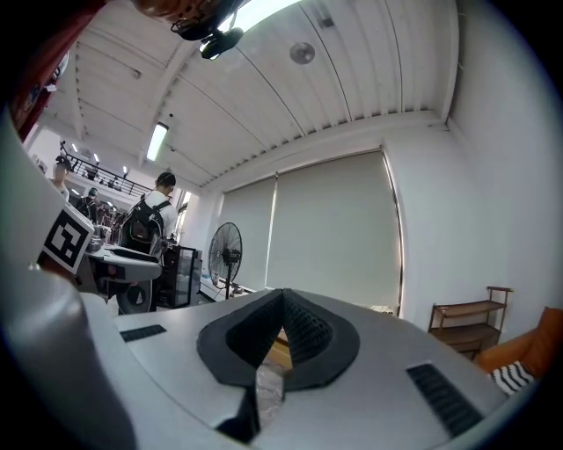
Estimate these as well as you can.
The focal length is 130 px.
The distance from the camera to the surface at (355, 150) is 1.67 m.
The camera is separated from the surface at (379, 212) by 1.38 m.
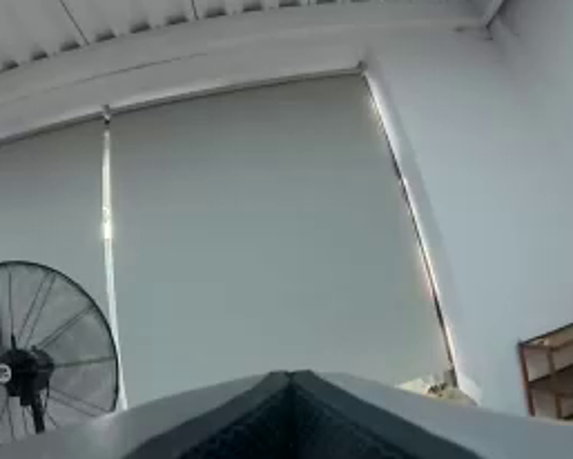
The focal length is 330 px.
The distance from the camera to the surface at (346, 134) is 2.08 m.
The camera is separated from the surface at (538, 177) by 1.87 m.
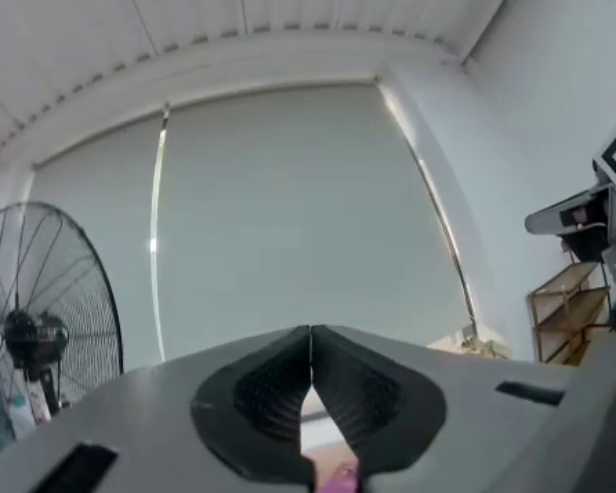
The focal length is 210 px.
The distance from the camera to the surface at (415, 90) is 1.27 m.
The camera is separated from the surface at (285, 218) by 1.16 m.
